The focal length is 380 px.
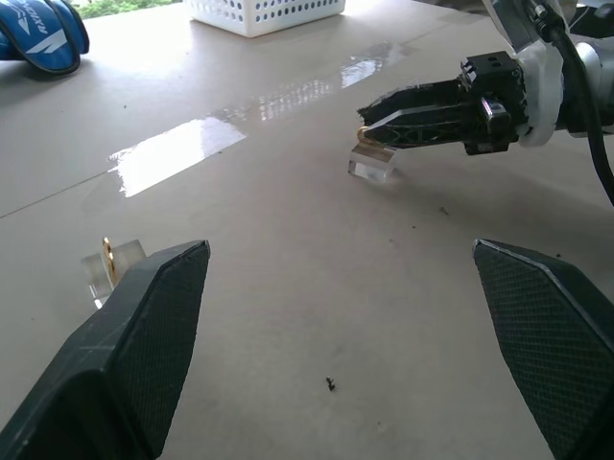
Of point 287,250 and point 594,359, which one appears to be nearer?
point 594,359

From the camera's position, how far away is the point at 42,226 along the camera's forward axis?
0.23 meters

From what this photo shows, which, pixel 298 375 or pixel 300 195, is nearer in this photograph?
pixel 298 375

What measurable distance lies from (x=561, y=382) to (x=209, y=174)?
0.24m

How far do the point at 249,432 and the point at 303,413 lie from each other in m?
0.02

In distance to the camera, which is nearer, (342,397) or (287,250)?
(342,397)

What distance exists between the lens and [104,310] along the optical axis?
0.212 ft

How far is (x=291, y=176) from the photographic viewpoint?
0.889ft

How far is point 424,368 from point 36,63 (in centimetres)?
45.0

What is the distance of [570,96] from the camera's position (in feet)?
0.68

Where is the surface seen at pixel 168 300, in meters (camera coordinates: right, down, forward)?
(-0.027, 0.013, 0.074)

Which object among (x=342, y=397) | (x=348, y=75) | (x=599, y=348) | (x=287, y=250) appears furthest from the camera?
(x=348, y=75)

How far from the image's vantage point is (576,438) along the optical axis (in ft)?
0.20

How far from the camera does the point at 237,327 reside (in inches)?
7.08

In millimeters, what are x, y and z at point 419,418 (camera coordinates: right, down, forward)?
(45, 74, 150)

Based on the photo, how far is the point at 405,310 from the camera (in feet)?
0.62

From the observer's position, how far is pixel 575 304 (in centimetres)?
6.5

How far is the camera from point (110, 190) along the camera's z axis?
25.2cm

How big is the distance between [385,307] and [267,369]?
0.215 ft

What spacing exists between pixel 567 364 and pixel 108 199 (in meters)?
0.25

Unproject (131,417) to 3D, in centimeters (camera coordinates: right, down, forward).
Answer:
(-2.8, 2.9, 6.0)

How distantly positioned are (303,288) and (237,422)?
2.83 inches

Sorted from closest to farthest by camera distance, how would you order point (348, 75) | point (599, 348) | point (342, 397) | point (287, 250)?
point (599, 348) < point (342, 397) < point (287, 250) < point (348, 75)
